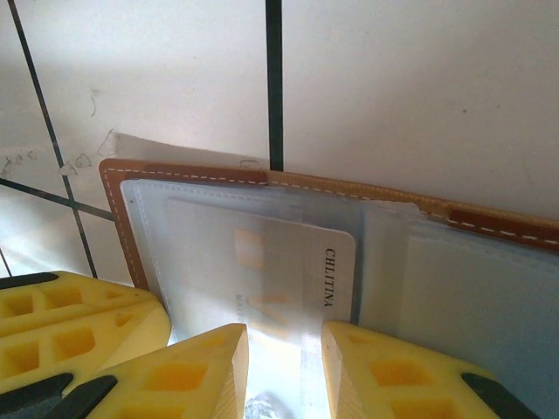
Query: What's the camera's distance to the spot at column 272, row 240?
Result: 8.6 centimetres or so.
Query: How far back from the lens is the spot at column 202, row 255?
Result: Approximately 10.1 centimetres.
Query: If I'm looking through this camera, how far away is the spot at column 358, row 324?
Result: Estimated at 8.4 centimetres.
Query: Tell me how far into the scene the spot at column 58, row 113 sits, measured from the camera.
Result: The depth is 12.5 centimetres.
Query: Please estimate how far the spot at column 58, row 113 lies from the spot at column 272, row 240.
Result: About 9.8 centimetres, straight-line.
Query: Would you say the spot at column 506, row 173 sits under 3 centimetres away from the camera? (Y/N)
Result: N
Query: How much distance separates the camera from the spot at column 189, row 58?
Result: It's about 8.7 centimetres away.
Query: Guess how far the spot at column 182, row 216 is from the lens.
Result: 9.8 centimetres or so.
